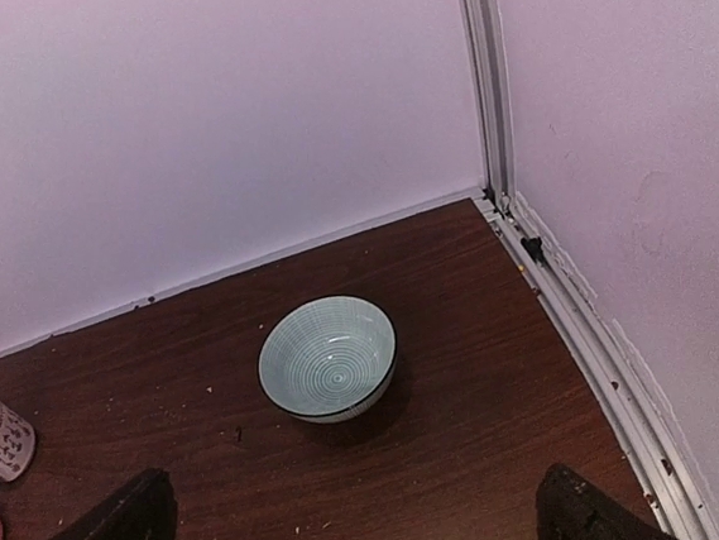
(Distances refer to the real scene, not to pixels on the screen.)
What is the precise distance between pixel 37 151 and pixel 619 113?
580mm

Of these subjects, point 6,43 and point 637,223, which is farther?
point 6,43

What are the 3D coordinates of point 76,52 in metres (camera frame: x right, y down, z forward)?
(-0.291, -0.225, 0.336)

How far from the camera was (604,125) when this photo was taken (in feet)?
0.94

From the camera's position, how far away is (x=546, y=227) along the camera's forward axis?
460 mm

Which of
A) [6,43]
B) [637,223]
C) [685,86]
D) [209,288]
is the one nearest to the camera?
[685,86]

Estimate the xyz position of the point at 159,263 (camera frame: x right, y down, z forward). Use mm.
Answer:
(-260, -8, 518)

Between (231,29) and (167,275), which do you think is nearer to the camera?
(231,29)

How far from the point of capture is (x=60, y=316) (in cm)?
53.9

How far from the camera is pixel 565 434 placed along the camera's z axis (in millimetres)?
283

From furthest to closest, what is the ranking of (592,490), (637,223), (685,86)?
(637,223) → (685,86) → (592,490)

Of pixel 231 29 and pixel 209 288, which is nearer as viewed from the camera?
pixel 231 29

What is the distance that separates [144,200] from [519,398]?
44.7cm

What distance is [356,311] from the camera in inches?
13.98

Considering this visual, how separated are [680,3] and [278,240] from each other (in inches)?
18.88

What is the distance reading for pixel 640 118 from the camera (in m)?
0.24

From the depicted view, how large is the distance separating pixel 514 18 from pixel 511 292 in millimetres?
267

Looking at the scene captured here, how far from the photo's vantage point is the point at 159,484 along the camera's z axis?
0.281 feet

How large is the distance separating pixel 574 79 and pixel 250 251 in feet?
1.36

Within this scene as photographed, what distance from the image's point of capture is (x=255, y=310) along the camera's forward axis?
1.522 ft

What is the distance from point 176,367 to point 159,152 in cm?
23.8

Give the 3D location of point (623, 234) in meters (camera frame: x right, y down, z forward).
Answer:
(0.218, -0.029, 0.308)

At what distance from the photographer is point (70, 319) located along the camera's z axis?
0.54 metres
